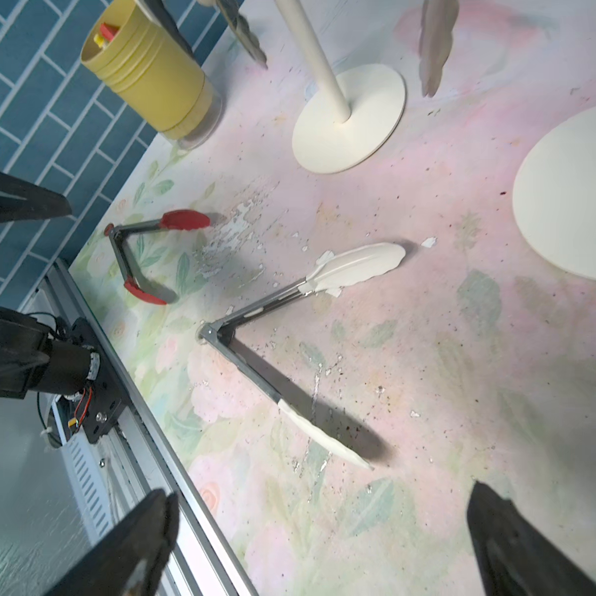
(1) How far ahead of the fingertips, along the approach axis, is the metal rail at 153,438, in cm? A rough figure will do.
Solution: 22cm
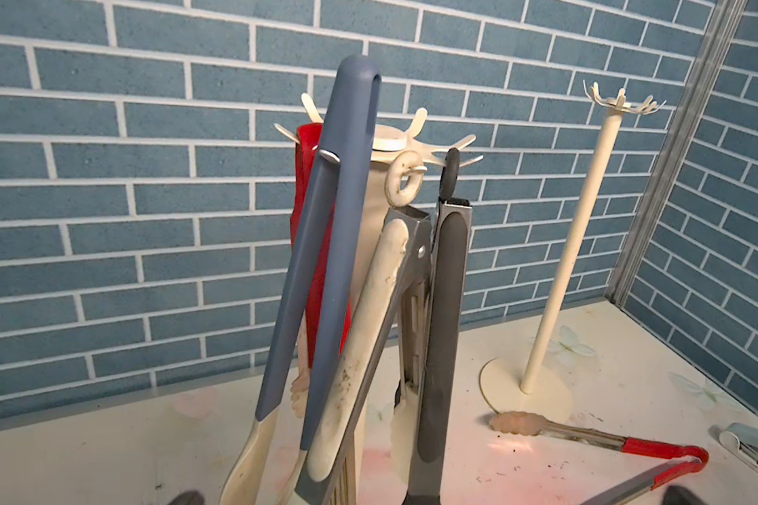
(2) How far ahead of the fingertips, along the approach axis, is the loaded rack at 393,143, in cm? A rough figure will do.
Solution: 13cm
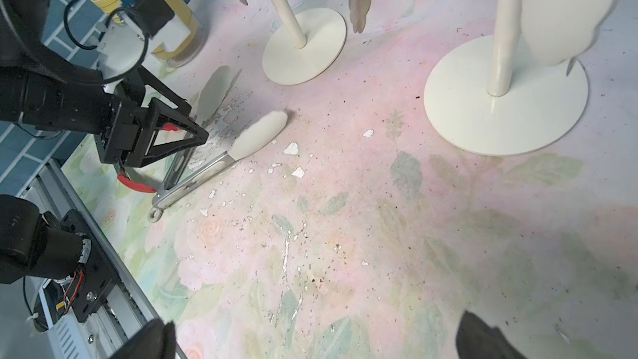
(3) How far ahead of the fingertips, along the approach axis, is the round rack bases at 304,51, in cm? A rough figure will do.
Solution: 41cm
